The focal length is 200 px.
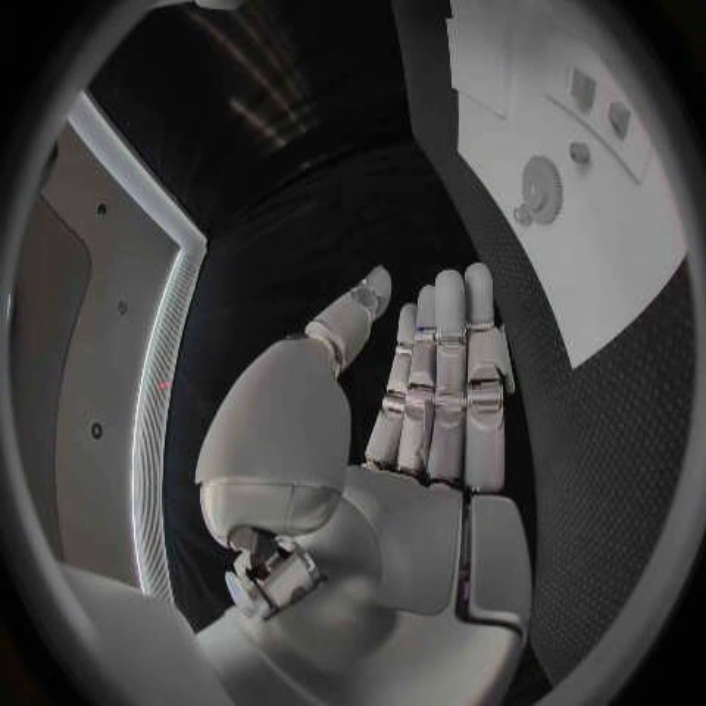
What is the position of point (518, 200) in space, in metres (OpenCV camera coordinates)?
(0.180, -0.138, 0.156)

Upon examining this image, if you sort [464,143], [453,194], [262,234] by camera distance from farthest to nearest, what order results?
[262,234] > [453,194] > [464,143]

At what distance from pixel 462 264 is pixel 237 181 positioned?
1.127 meters

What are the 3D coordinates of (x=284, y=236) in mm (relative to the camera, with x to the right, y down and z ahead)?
(-315, -420, 802)

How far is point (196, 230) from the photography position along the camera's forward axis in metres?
1.083

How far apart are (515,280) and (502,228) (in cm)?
5.7

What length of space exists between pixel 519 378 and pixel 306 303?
1.992ft

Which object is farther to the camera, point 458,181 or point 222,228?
point 222,228

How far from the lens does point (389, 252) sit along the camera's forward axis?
0.580 meters

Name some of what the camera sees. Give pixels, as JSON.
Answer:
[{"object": "gear", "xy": [542, 186]}, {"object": "board", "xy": [634, 250]}]

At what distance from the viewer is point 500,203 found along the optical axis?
189 mm

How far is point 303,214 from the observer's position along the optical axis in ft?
2.582

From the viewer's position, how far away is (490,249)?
0.249 m

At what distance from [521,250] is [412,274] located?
367 millimetres

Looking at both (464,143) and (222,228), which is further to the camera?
(222,228)

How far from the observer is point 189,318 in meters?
1.078

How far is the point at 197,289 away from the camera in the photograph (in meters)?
1.109

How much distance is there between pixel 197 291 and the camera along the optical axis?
1.101m
